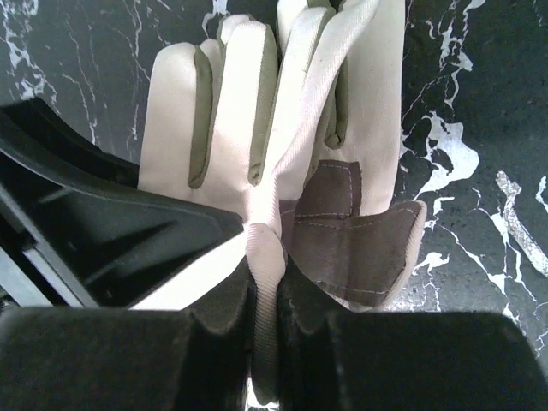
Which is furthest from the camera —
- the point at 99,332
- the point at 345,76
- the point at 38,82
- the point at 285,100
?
the point at 38,82

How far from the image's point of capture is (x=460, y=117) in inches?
6.80

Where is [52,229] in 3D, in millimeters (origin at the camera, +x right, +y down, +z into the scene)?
(-90, 8, 136)

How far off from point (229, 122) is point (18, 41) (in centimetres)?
26.3

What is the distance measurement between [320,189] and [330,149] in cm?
2.3

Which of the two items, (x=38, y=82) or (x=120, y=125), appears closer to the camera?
(x=120, y=125)

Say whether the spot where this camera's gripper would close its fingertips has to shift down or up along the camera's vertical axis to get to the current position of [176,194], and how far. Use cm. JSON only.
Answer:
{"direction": "up", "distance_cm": 2.8}

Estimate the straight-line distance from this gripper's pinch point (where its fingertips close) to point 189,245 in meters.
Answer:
0.05

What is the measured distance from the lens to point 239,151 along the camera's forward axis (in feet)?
0.58

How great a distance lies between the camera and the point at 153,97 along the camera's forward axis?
186 mm

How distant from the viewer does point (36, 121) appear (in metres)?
0.16

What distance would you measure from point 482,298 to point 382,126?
11.4 cm

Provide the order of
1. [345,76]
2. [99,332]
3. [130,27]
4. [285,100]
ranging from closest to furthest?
1. [99,332]
2. [285,100]
3. [345,76]
4. [130,27]

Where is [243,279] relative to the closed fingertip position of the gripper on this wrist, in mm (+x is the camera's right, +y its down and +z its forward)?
(-7, 2, -48)

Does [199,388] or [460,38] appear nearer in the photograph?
[199,388]

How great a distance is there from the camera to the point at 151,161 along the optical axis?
19.6cm

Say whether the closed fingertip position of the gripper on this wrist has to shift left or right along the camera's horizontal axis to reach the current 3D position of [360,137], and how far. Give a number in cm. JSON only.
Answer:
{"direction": "right", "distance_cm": 4.8}

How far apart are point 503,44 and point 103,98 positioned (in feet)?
0.90

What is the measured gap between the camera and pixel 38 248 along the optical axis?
135 mm

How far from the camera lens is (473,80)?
0.546 feet

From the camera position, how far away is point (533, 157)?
0.16 m

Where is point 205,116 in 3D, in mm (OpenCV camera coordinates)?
(-38, -51, 182)

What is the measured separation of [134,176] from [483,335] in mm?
189

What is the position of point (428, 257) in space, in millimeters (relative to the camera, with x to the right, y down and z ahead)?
(90, 28, 196)

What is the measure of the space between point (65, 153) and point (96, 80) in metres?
0.14

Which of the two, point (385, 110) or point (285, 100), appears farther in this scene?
point (385, 110)

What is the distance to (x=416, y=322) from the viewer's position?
3.3 centimetres
